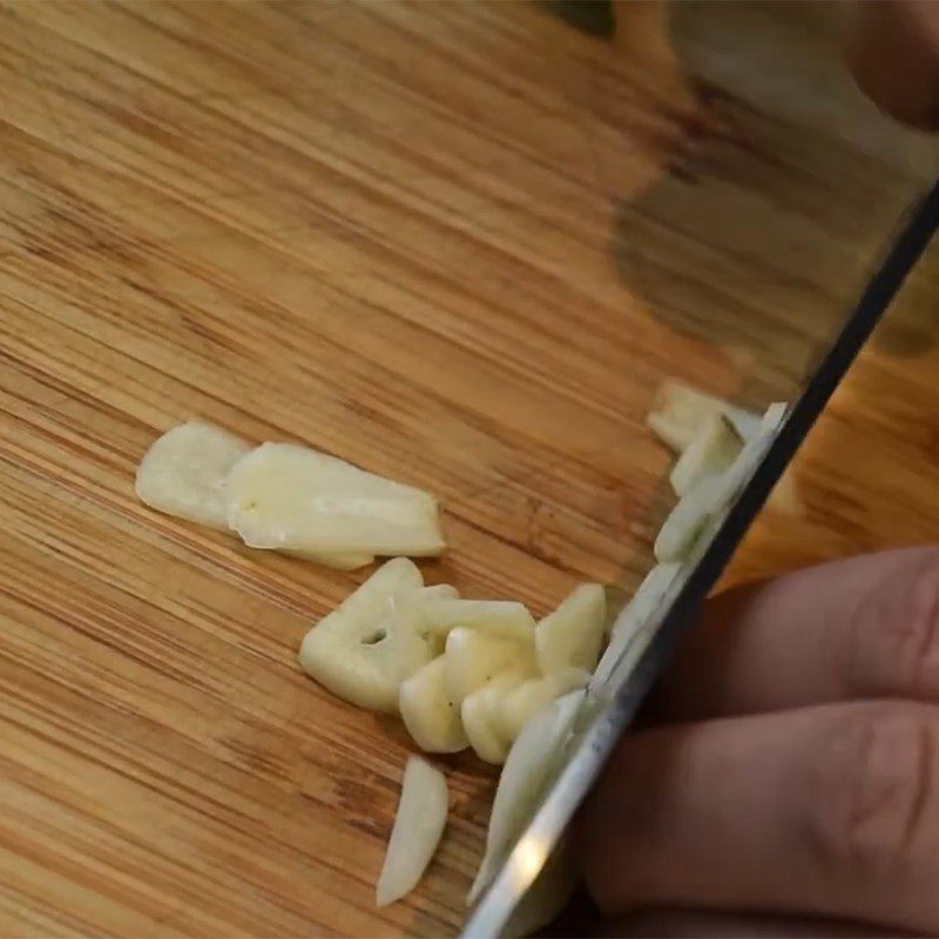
<question>I'd like to know the distance between the garlic slice seen at <328, 505> and the thin garlic sliver seen at <413, 830>. Give it in meters. Leave out the unit.</question>
<answer>0.038</answer>
<question>Judging by the image, how wide do you think the thin garlic sliver seen at <413, 830> is? Give it in meters. Leave out the unit.</question>
<answer>0.005</answer>
<question>Planning a pinch grasp on the garlic slice seen at <328, 505>: how wide is it? Give it in meters. Leave out the unit.</question>
<answer>0.011</answer>
<question>Along whichever side is longest, how long is the thin garlic sliver seen at <413, 830>? Give it in meters. Leave out the unit.</question>
<answer>0.015</answer>
